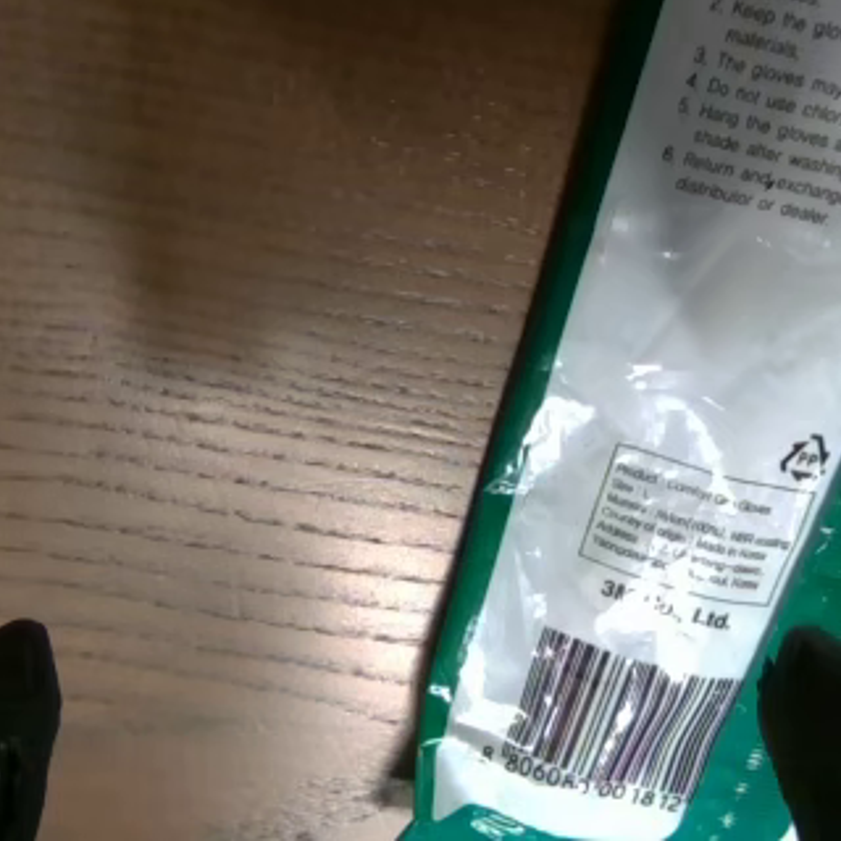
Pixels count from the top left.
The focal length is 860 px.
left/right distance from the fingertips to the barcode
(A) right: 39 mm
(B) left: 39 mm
(A) right: 39 mm
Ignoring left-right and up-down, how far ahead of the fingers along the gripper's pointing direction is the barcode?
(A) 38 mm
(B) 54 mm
(A) 38 mm
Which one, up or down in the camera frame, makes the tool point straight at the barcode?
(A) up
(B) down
(B) down
